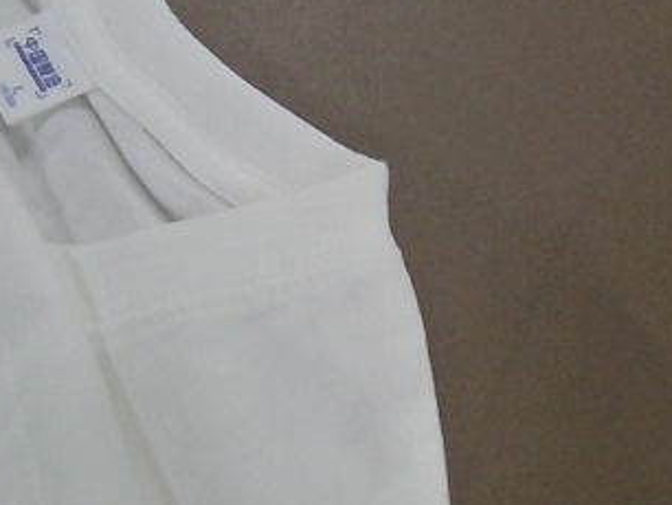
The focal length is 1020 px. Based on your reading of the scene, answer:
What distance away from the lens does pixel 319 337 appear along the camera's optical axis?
240 millimetres

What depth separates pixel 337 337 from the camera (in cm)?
24.0

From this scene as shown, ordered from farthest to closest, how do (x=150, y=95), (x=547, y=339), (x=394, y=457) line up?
(x=150, y=95) → (x=547, y=339) → (x=394, y=457)

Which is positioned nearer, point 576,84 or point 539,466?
point 539,466

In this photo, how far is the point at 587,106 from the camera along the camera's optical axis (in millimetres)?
273

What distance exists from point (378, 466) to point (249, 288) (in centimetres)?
5.3

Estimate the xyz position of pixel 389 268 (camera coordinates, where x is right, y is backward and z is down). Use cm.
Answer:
(1.3, -24.7, 0.4)

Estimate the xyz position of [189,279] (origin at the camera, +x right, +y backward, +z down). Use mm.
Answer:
(-35, -247, 7)

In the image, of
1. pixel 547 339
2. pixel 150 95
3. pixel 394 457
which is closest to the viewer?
pixel 394 457

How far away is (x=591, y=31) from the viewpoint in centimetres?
28.1

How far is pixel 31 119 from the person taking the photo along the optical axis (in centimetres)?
26.9

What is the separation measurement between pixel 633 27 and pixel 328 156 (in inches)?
3.61

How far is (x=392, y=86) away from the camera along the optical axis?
277 millimetres

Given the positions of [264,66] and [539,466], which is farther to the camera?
[264,66]

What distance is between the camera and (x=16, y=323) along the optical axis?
244 mm

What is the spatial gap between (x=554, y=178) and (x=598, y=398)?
59mm

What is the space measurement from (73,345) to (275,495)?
0.061 metres

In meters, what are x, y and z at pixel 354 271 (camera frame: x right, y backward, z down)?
(0.005, -0.247, 0.005)

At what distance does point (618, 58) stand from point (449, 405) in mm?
107

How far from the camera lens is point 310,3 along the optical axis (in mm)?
287

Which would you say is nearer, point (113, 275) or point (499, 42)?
point (113, 275)

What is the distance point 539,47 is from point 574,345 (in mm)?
84

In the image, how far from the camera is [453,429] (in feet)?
0.789
